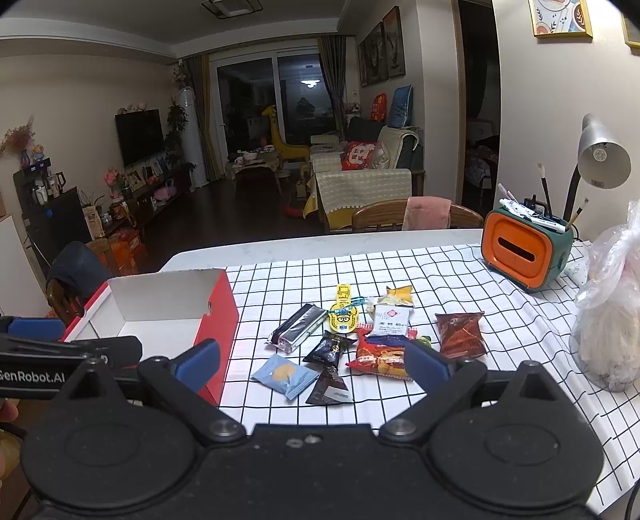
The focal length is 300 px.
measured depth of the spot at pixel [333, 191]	2.09 metres.
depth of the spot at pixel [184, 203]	3.75 metres.
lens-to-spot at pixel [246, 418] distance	0.36 metres.
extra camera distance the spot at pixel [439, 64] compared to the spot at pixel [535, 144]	0.82 metres.
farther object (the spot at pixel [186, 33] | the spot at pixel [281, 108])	The spot at pixel [281, 108].
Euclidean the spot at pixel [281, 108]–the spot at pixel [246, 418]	4.93 metres.
